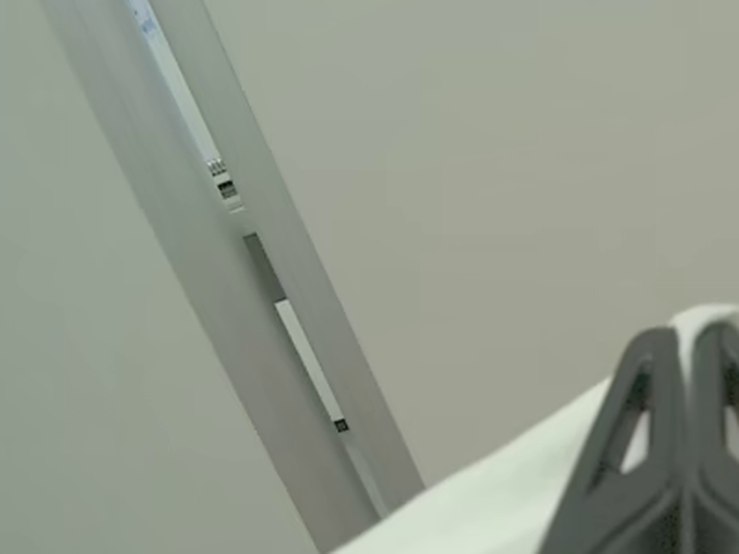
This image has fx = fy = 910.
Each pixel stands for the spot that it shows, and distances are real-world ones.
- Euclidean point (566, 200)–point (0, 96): 33 cm
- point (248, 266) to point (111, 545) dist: 20 cm
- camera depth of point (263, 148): 55 cm
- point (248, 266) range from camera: 56 cm
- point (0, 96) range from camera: 60 cm
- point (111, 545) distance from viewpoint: 63 cm
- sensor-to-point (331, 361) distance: 55 cm
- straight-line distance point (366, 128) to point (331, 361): 13 cm
